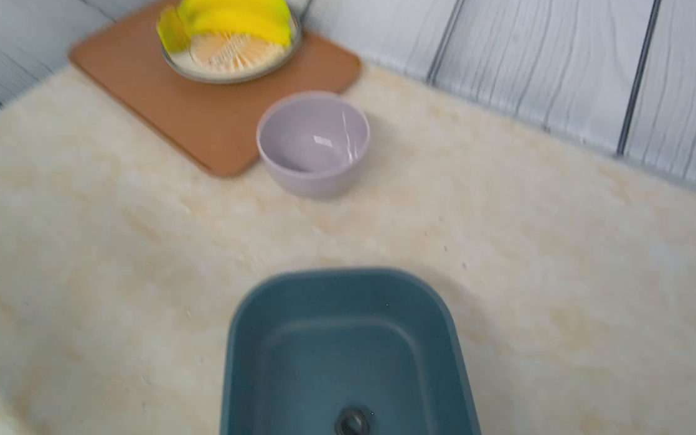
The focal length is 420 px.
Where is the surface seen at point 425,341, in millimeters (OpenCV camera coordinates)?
(61, 95, 353)

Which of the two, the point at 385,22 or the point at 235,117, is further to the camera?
the point at 385,22

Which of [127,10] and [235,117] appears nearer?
[235,117]

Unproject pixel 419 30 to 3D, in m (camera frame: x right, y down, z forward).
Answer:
(0.089, -0.223, 0.546)

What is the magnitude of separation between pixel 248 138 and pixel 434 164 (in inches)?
8.56

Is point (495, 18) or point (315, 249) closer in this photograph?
point (315, 249)

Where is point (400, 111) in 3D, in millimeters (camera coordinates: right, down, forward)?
(63, -123, 533)

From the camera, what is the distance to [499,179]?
473 millimetres

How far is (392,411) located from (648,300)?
0.25 m

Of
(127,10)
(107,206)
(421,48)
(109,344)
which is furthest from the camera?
(127,10)

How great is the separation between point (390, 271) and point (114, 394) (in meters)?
0.25

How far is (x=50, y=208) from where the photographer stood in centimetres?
43.0

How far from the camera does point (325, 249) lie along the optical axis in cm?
41.2

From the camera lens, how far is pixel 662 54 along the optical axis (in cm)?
43.9

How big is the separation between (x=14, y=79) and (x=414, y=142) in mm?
593

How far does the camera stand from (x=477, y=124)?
0.52m

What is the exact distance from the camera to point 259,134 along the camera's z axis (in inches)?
16.42

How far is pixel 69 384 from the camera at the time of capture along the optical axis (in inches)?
13.06

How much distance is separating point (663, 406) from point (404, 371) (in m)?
0.19

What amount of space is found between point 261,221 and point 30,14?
48.0 cm

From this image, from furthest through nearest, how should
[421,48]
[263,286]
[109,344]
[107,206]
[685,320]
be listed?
[421,48], [107,206], [685,320], [109,344], [263,286]

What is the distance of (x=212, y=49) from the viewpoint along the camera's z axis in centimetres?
55.8

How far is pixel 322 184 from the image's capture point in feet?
1.38
